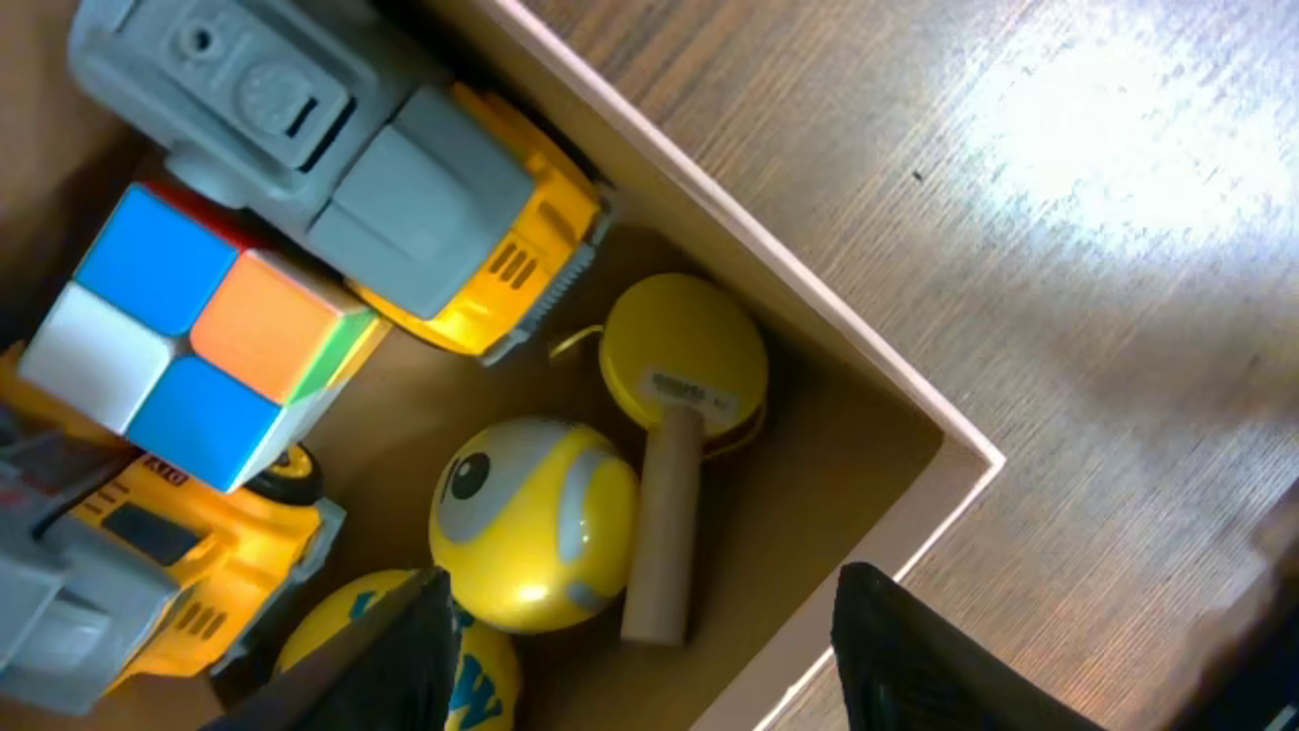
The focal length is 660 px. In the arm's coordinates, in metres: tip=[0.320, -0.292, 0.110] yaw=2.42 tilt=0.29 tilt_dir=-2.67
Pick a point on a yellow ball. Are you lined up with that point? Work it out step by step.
Yellow ball: pixel (534, 498)
Spot straight below the gripper: (613, 437)
Gap right in the picture: about -0.020 m
Gap up in the picture: about -0.011 m
Picture right, in the arm's axes = (cos(yaw), sin(yaw)) = (cos(2.42), sin(2.42)) = (-0.751, 0.661)
Picture up, in the arm's axes = (-sin(yaw), cos(yaw)) = (-0.661, -0.751)
Move = gap right * picture right + gap up * picture up = -0.020 * (-0.751, 0.661) + (-0.011) * (-0.661, -0.751) = (0.022, -0.005) m
Goal = tip + move = (0.320, -0.292) + (0.022, -0.005) = (0.342, -0.297) m
Distance to move = sqrt(0.022^2 + (-0.005)^2) = 0.023 m
Lined up (within 0.02 m)? 0.023 >= 0.02, so no
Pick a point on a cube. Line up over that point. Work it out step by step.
Cube: pixel (96, 358)
Spot straight below the gripper: (613, 437)
Gap right in the picture: about -0.114 m
Gap up in the picture: about 0.025 m
Picture right, in the arm's axes = (cos(yaw), sin(yaw)) = (cos(2.42), sin(2.42)) = (-0.751, 0.661)
Picture up, in the arm's axes = (-sin(yaw), cos(yaw)) = (-0.661, -0.751)
Move = gap right * picture right + gap up * picture up = -0.114 * (-0.751, 0.661) + 0.025 * (-0.661, -0.751) = (0.069, -0.094) m
Goal = tip + move = (0.320, -0.292) + (0.069, -0.094) = (0.389, -0.386) m
Distance to move = sqrt(0.069^2 + (-0.094)^2) = 0.117 m
Already lined up (within 0.02 m)? 0.117 >= 0.02, so no
